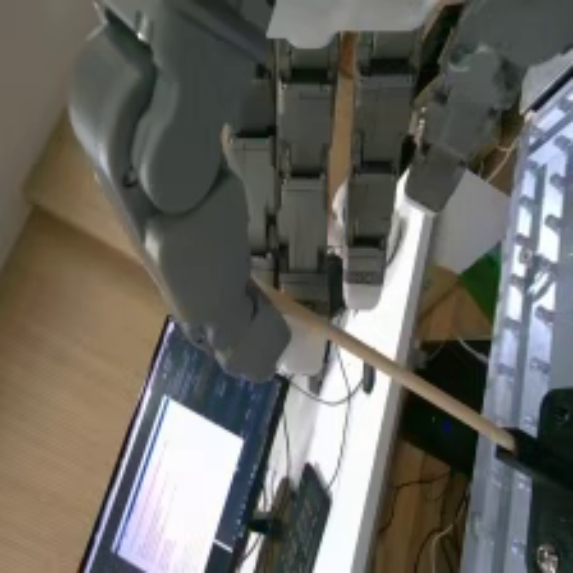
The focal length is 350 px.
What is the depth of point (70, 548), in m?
2.173
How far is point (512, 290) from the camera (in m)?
0.245
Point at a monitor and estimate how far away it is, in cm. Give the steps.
Location: (185, 484)
Edges: (123, 444), (258, 492)
Size in the image = sqrt((258 - 123)^2 + (492 - 444)^2) = 143 px
Real size: about 32.6 cm
Distance from the camera = focal length * real size / size in the image = 350 * 32.6 / 143 = 79.8 cm
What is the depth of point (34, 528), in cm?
215.0
